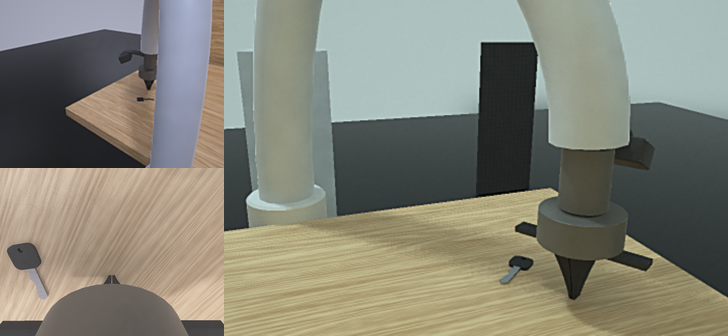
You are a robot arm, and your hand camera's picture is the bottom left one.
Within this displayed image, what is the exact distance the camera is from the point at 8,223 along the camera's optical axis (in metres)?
0.105

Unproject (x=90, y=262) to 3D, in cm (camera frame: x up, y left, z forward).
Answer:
(-0.8, 1.8, 12.0)

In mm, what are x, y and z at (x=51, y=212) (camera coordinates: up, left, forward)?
(28, 43, 102)

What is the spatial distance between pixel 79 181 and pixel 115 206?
29mm

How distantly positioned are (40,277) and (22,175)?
0.079m

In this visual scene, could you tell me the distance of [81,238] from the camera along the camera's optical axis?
111mm

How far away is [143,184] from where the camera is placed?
0.313 feet

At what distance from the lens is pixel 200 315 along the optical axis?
0.495 ft

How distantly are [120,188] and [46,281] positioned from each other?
0.100 meters

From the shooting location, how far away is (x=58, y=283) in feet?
0.422

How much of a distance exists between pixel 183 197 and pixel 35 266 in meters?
0.125

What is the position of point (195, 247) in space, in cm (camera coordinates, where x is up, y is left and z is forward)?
(0.4, -6.9, 11.7)

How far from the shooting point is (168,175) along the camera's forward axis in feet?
0.307

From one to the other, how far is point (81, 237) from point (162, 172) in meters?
0.072

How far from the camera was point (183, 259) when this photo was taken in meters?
0.121

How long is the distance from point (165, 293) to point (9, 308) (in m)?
0.154

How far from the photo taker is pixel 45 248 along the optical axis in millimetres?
114

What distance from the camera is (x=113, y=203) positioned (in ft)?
0.329
